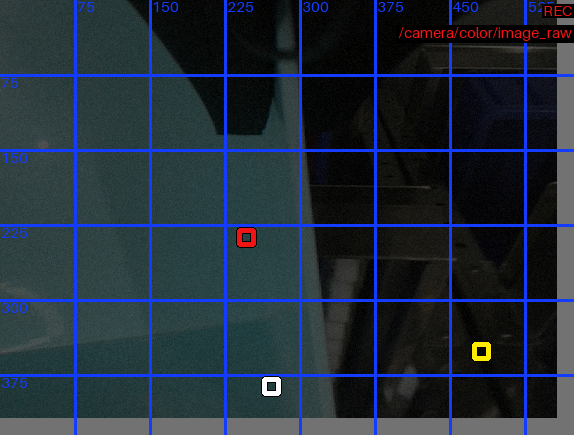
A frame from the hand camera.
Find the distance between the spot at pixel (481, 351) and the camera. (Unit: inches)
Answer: Approximately 17.3 in
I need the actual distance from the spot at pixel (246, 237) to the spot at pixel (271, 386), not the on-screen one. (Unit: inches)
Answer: Approximately 2.9 in
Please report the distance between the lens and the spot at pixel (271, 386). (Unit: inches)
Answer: Approximately 8.2 in
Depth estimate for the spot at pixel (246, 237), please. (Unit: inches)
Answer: Approximately 8.6 in
